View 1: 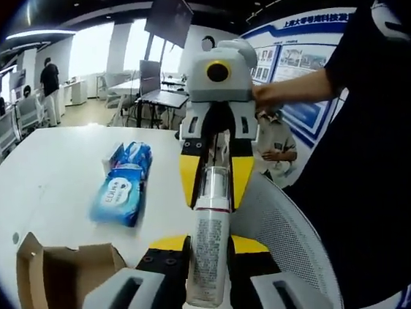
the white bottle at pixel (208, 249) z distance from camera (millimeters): 91
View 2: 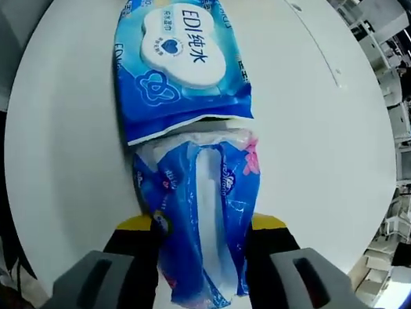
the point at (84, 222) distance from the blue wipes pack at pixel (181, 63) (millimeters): 170
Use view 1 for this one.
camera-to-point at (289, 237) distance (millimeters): 224
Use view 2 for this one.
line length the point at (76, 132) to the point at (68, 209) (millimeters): 78
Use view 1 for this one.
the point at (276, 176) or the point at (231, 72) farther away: point at (276, 176)
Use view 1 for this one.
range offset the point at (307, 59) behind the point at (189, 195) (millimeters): 1222
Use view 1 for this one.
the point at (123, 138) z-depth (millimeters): 617
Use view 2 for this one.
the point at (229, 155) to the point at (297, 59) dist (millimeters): 225
